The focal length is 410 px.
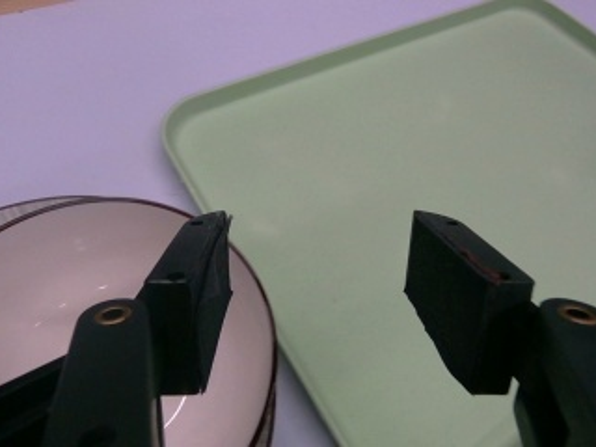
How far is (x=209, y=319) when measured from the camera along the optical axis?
83 mm

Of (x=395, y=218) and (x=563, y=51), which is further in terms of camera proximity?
(x=563, y=51)

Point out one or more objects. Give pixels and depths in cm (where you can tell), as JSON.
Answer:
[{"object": "tray", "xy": [462, 121], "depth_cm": 30.1}, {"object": "top plate", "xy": [25, 280]}]

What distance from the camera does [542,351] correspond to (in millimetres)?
67

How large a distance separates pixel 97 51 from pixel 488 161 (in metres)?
0.289

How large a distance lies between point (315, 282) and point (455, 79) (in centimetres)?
21.2

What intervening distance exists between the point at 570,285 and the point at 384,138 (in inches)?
5.67

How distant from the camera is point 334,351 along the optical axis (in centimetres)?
20.4

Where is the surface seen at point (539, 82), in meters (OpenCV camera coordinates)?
(0.196, -0.115, 0.336)

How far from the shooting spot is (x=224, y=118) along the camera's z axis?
270 millimetres

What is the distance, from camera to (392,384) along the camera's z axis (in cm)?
20.0

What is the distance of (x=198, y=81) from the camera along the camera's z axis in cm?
28.6

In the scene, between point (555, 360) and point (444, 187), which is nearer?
point (555, 360)

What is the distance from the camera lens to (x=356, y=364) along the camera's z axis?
0.202 meters

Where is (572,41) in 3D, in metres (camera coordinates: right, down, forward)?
(0.244, -0.162, 0.367)

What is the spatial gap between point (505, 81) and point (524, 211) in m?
0.127

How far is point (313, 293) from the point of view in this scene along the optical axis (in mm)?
217

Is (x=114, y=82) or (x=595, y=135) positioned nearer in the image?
(x=114, y=82)
